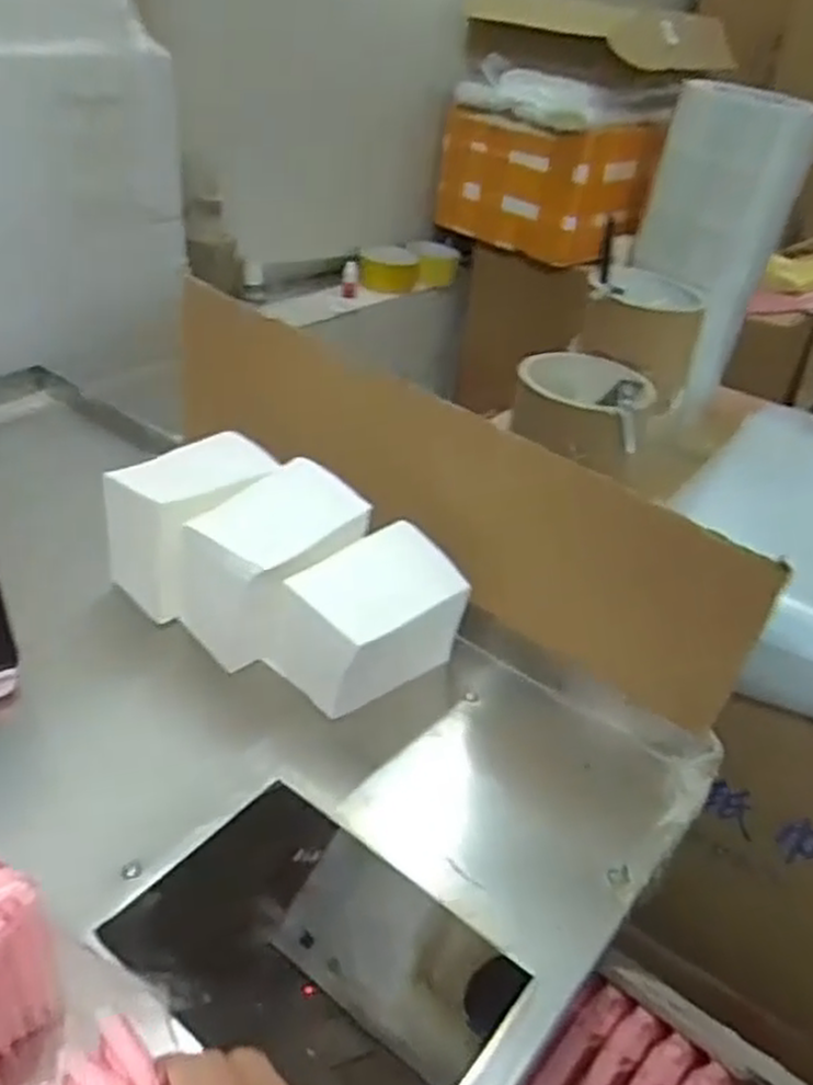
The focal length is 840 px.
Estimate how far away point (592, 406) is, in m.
0.614
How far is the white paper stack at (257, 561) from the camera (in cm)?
56.1
